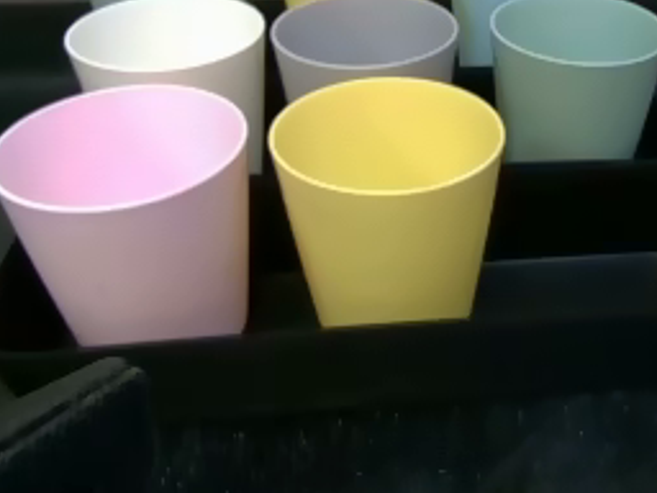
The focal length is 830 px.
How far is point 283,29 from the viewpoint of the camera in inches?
13.70

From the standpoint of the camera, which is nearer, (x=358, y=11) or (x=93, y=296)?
(x=93, y=296)

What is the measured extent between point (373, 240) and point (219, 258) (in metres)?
0.057

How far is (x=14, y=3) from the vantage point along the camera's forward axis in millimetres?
488

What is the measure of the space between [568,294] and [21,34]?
34.3 cm

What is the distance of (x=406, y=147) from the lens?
0.301 metres

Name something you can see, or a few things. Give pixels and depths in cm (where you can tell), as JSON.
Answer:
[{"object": "white cup", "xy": [162, 68]}, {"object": "pink cup", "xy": [121, 211], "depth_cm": 24.7}]

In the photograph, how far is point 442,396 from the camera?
28.7cm

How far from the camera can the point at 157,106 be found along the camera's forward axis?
30.3cm

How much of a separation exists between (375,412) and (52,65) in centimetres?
31.7

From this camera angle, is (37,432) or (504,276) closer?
(37,432)

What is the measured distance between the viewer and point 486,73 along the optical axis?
15.18 inches

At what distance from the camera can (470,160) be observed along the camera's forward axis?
0.920 ft

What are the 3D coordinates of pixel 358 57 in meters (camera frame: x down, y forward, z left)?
(-0.083, 0.367, -0.014)

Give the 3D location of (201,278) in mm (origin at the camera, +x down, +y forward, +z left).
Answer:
(10, 280, 38)

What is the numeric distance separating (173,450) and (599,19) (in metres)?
0.245

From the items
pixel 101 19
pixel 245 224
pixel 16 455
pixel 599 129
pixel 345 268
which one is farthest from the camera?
pixel 101 19

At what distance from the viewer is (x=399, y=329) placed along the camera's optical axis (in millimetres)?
265
